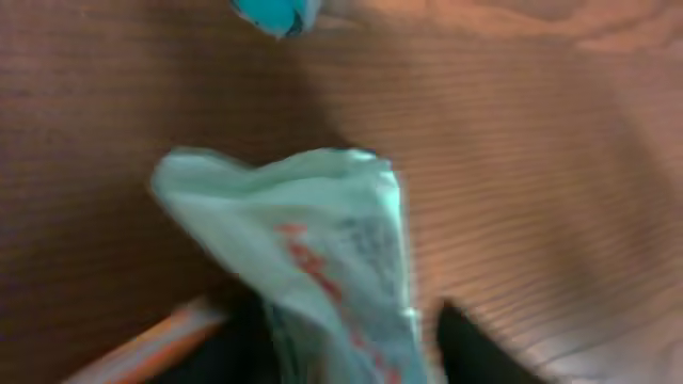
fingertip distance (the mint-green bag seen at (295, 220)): 29 mm
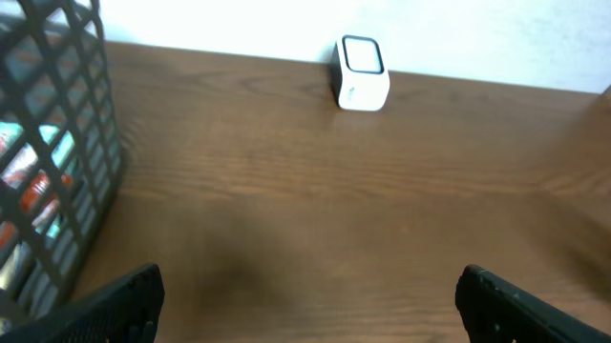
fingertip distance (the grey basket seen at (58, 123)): 203 mm
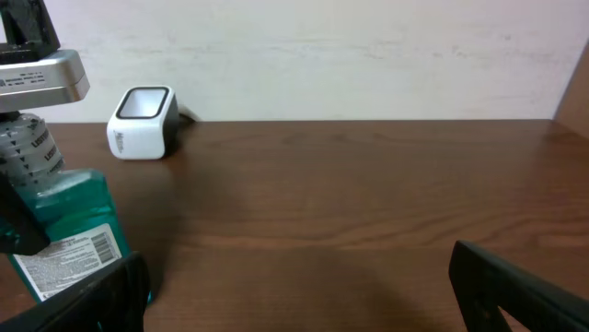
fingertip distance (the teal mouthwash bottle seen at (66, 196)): 166 mm
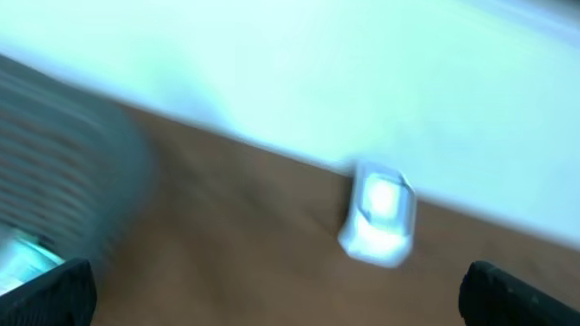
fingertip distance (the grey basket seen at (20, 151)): 324 mm
